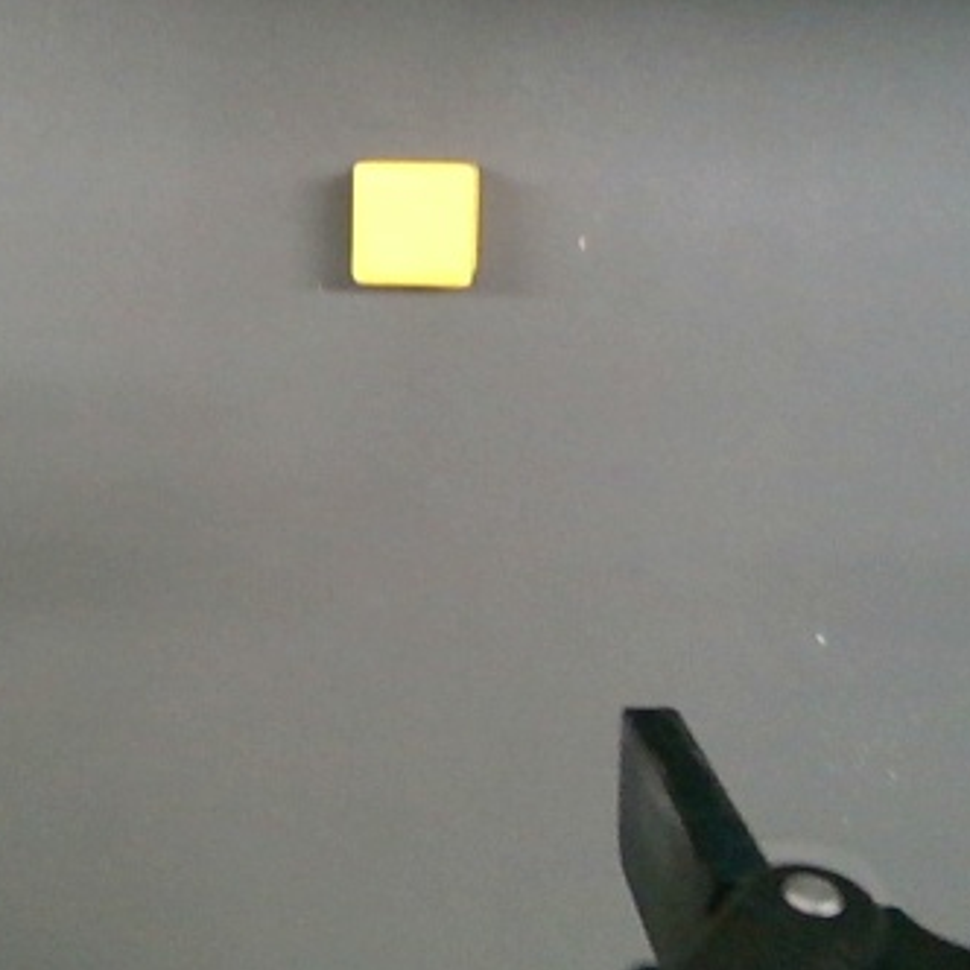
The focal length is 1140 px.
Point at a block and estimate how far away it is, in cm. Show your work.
Location: (413, 205)
Edges: (414, 162), (414, 287)
Apparent size = 287 - 162 = 125 px
True size ≈ 5.2 cm
Distance = focal length · true size / apparent size = 1140 · 5.2 / 125 = 47.4 cm
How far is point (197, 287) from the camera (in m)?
0.530
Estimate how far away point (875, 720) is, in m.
0.568
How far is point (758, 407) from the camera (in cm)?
53.8
